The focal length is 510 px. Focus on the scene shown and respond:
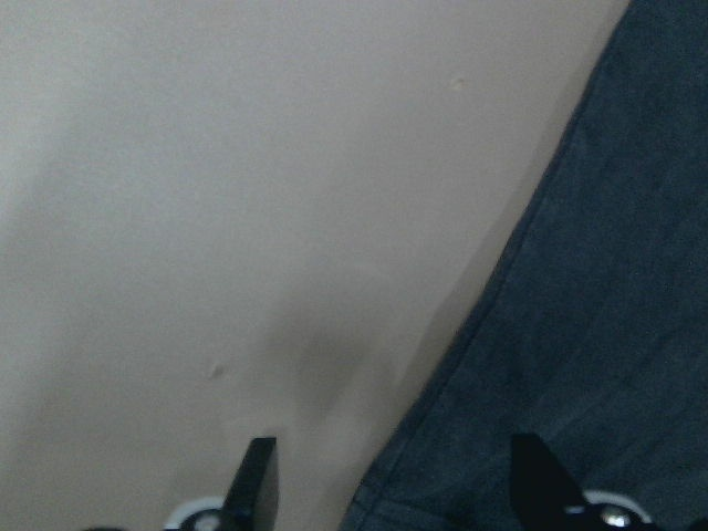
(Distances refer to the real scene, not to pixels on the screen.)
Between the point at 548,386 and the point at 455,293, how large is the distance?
0.05 m

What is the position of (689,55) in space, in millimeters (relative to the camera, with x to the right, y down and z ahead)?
(137, -87, 210)

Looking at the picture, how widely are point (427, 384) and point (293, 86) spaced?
111mm

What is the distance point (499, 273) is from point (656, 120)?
9.4 cm

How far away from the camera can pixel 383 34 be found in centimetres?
18.1

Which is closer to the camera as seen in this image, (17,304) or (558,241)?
(17,304)

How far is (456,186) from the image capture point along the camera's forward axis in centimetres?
18.5

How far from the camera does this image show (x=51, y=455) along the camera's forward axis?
5.84 inches

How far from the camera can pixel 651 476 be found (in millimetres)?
203

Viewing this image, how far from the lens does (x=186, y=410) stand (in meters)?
0.16

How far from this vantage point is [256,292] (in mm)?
166

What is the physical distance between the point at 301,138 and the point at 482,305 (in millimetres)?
86

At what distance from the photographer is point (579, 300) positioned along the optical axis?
7.66 inches

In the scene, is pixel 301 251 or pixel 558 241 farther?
pixel 558 241

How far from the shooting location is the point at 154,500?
15.5 cm

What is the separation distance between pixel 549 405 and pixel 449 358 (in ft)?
0.14

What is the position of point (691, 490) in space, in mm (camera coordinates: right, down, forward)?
(138, 91, 208)

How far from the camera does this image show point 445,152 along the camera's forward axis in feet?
0.61

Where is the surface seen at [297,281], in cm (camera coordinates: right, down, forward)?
(-1.9, 0.4, 16.9)

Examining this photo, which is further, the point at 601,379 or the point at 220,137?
the point at 601,379

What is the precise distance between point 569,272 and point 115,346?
0.16 metres
